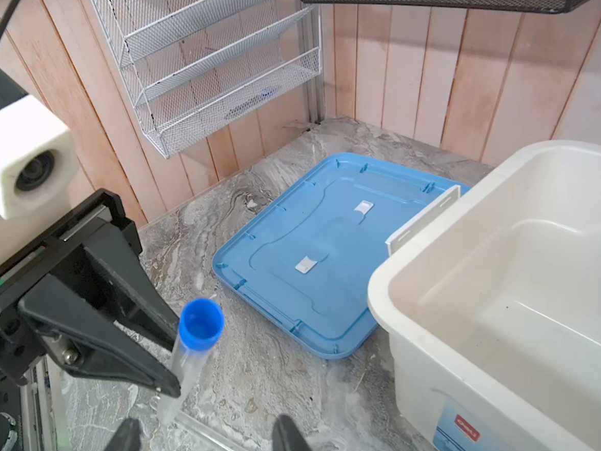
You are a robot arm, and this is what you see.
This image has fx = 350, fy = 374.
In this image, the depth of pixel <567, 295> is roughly 16 in.
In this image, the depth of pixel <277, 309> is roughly 18 in.
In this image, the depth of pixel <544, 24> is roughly 20 in.
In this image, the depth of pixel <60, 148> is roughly 4 in.
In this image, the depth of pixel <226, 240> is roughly 22 in.
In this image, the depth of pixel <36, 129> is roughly 4 in.
